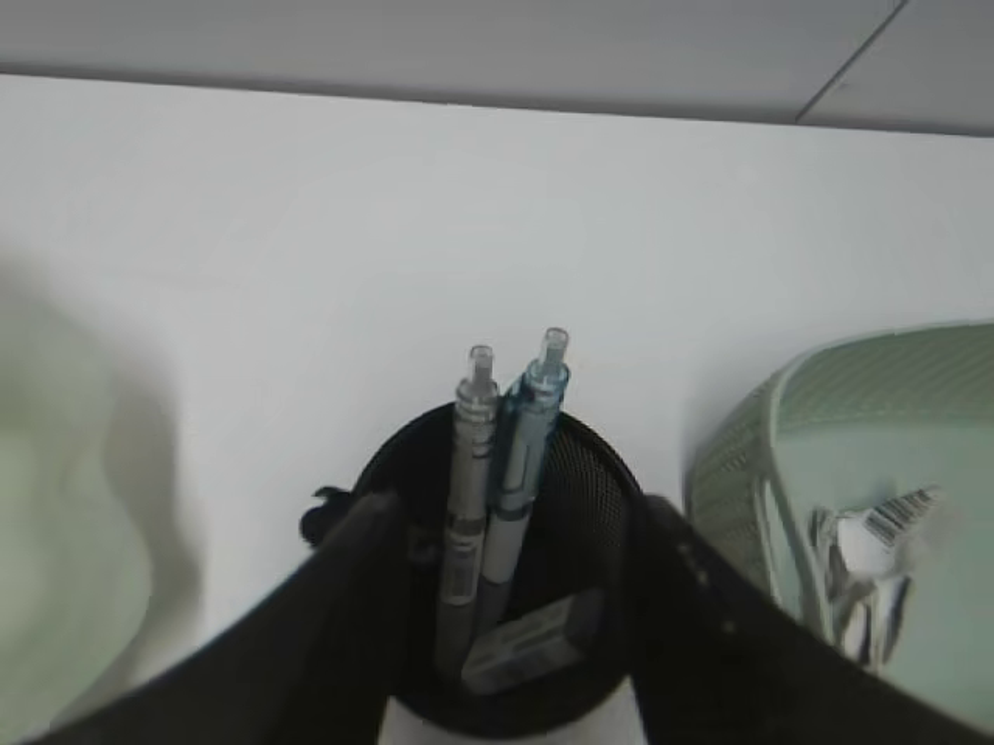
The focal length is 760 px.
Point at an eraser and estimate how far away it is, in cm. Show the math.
Pixel: (536, 641)
Opposite edges: (524, 616), (549, 674)
Apparent size = √((549 - 524)² + (674 - 616)²) = 63 px
True size ≈ 1.7 cm
Depth = focal length × true size / apparent size = 760 × 1.7 / 63 = 20.5 cm
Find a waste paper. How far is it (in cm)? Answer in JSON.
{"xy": [870, 536], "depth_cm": 31.7}
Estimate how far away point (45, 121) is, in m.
0.316
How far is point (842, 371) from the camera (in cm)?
27.7
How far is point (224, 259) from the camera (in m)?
0.313
